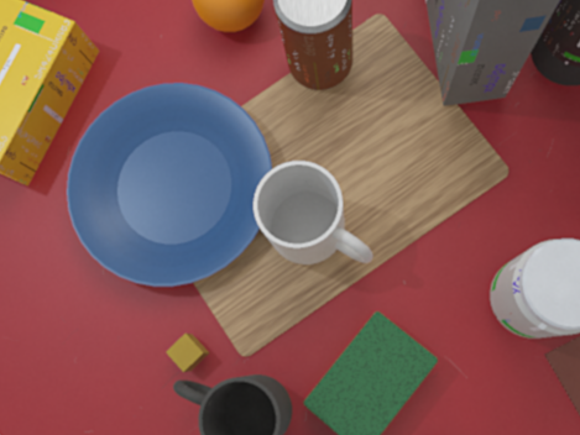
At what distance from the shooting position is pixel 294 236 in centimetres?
60.8

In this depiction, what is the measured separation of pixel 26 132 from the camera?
0.621 meters

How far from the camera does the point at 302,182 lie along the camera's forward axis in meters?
0.583

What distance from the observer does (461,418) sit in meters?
0.562

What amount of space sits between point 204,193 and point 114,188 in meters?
0.093

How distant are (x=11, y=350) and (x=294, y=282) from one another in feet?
0.947

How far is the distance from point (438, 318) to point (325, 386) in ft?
0.409

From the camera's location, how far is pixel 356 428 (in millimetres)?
540

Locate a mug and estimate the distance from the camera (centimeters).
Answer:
(240,414), 57.9 centimeters

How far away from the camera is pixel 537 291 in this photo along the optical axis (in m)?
0.471

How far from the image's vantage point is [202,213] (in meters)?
0.623

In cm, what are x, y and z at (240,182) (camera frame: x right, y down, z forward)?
(-4.9, -3.5, 62.2)

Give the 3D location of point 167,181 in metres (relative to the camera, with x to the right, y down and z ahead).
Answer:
(-0.123, -0.036, 0.635)

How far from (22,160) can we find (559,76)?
0.530 metres

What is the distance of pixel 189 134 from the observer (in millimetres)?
643

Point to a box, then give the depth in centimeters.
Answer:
(11, 88), 61.5 centimeters
